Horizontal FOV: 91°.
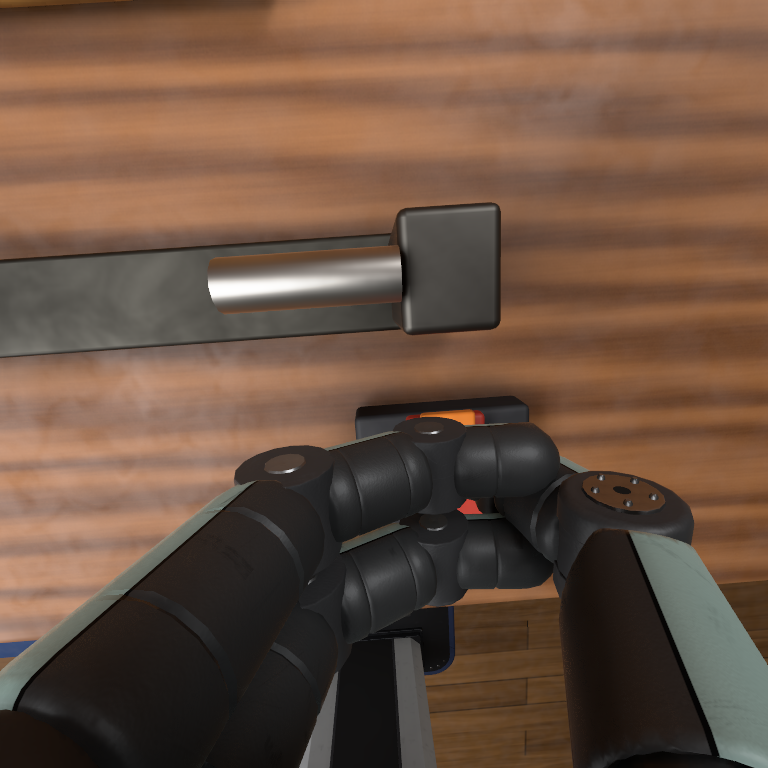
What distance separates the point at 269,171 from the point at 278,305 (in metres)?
0.172

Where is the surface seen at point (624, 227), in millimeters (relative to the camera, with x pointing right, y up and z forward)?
(193, 126, 300)

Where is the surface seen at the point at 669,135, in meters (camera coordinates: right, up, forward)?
(0.218, 0.190, 0.286)

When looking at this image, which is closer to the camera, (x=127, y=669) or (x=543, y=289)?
(x=127, y=669)

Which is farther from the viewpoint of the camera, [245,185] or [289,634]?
[245,185]

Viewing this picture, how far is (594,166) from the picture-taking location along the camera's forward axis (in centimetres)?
29.0

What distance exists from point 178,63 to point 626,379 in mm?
428

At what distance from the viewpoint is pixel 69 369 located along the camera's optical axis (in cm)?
31.2

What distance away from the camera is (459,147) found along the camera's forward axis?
0.284m

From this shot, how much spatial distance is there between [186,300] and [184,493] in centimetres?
17.7

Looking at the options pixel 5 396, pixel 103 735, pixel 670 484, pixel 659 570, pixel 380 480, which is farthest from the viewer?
pixel 670 484

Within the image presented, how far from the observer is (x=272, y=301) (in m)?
0.170

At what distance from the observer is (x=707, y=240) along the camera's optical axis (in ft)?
0.999

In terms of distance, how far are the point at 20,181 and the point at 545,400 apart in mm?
450

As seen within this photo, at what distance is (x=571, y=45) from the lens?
271 millimetres

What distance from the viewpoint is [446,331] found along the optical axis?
0.187m

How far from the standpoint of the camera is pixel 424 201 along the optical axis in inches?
11.48

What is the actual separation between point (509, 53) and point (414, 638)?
1.193 meters

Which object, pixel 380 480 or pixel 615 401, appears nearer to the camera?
pixel 380 480

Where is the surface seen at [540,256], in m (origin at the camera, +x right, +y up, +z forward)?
(0.127, 0.103, 0.303)

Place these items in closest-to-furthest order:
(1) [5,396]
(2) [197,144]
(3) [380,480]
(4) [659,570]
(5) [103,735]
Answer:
(5) [103,735], (4) [659,570], (3) [380,480], (2) [197,144], (1) [5,396]

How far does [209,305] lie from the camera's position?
27.5cm

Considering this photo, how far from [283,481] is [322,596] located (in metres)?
0.031
